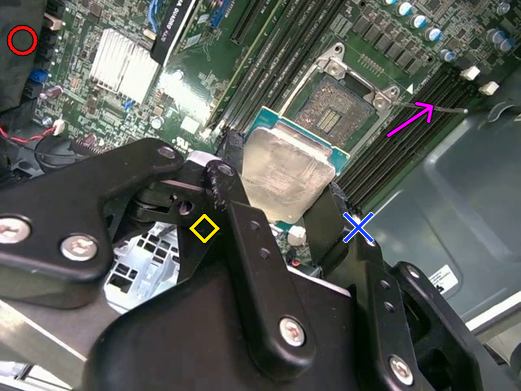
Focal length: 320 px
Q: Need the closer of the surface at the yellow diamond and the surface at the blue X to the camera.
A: surface at the yellow diamond
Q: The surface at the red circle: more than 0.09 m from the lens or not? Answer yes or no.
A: Yes.
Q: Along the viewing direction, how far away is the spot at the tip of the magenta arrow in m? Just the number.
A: 0.25
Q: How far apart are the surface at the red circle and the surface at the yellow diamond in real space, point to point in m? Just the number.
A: 0.20
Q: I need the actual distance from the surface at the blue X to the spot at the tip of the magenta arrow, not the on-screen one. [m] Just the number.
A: 0.13
